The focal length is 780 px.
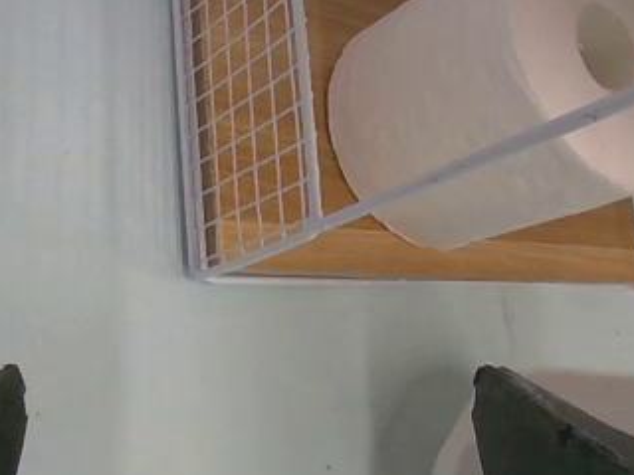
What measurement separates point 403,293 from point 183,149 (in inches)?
5.01

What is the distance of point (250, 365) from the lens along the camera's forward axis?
0.311m

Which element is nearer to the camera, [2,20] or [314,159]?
[314,159]

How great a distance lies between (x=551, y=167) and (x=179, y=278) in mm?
143

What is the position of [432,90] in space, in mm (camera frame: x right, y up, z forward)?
(42, 54, 293)

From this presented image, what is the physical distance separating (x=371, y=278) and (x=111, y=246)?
0.120m

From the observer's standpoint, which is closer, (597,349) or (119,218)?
(119,218)

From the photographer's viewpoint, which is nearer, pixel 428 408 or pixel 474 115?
pixel 474 115

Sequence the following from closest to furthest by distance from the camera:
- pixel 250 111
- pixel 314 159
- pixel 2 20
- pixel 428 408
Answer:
pixel 314 159
pixel 2 20
pixel 250 111
pixel 428 408

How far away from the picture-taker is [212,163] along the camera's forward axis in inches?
12.09

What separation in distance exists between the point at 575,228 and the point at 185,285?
238 millimetres

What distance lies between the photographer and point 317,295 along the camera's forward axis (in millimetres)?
339

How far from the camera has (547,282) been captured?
16.65 inches

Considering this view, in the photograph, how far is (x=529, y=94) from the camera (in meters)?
0.267

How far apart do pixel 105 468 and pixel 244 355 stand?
2.85 inches

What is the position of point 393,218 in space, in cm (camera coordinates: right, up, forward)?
(3.3, 0.8, 34.4)

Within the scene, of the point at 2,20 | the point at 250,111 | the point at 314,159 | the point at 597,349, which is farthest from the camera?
the point at 597,349

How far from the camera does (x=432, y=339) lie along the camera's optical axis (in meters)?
0.375

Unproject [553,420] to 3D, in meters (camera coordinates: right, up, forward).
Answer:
(0.034, -0.027, 0.113)

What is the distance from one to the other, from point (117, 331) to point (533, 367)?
0.233 m

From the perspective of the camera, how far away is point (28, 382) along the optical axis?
25.7 centimetres

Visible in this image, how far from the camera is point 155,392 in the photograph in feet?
0.932

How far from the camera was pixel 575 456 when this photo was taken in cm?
10.4
